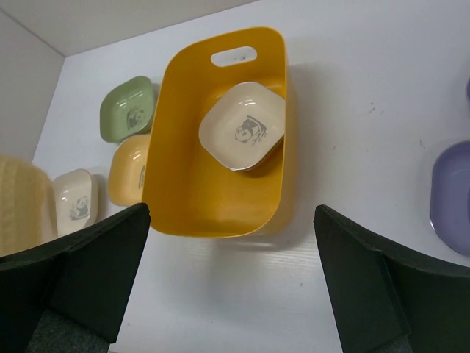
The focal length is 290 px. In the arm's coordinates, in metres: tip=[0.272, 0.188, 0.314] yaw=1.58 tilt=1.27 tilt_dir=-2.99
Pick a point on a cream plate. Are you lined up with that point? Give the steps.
Cream plate: at (242, 128)
Going straight down, the gripper lands at: (325, 258)
Offset right in the picture ≈ -0.118 m
Offset up in the picture ≈ 0.222 m
Picture right, in the arm's axes = (cos(yaw), sin(yaw)) = (cos(1.58), sin(1.58)) = (-0.009, 1.000)
Picture up, in the arm's axes = (-sin(yaw), cos(yaw)) = (-1.000, -0.009)
Move = offset right × picture right + offset up × picture up = -0.118 × (-0.009, 1.000) + 0.222 × (-1.000, -0.009) = (-0.221, -0.120) m
Goal = tip + move = (0.272, 0.188) + (-0.221, -0.120) = (0.051, 0.068) m
Distance to move = √((-0.221)² + (-0.120)²) = 0.251 m
Lined up (within 0.02 m)? 0.251 ≥ 0.02, so no
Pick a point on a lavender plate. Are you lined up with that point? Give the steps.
Lavender plate: at (449, 211)
Going straight down, the gripper lands at: (325, 258)
Offset right in the picture ≈ 0.158 m
Offset up in the picture ≈ 0.053 m
Picture right, in the arm's axes = (cos(yaw), sin(yaw)) = (cos(1.58), sin(1.58)) = (-0.009, 1.000)
Picture up, in the arm's axes = (-sin(yaw), cos(yaw)) = (-1.000, -0.009)
Move = offset right × picture right + offset up × picture up = 0.158 × (-0.009, 1.000) + 0.053 × (-1.000, -0.009) = (-0.054, 0.158) m
Goal = tip + move = (0.272, 0.188) + (-0.054, 0.158) = (0.218, 0.346) m
Distance to move = √((-0.054)² + 0.158²) = 0.167 m
Lined up (within 0.02 m)? 0.167 ≥ 0.02, so no
